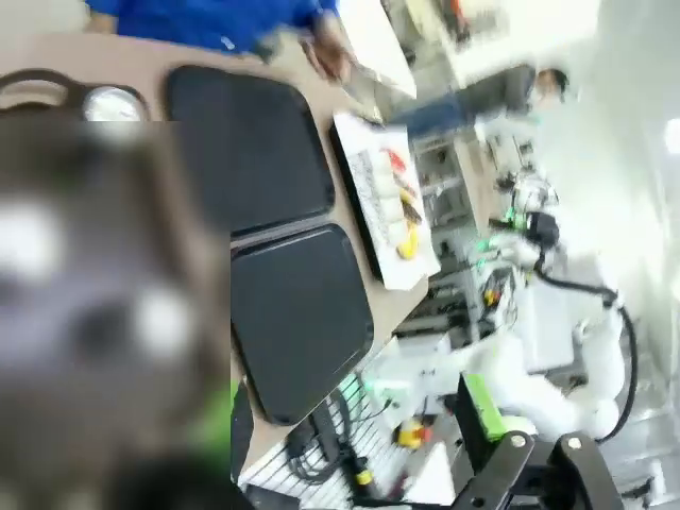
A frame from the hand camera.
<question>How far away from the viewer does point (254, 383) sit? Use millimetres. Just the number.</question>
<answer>481</answer>
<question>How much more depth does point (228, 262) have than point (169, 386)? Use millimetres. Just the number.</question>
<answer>116</answer>
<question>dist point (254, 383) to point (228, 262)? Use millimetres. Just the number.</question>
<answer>161</answer>
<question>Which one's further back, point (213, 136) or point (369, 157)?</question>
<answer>point (369, 157)</answer>
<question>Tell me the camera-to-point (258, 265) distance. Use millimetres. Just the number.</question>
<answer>539</answer>
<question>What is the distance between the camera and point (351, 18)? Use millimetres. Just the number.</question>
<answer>1083</answer>
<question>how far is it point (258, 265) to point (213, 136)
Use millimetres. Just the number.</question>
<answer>195</answer>
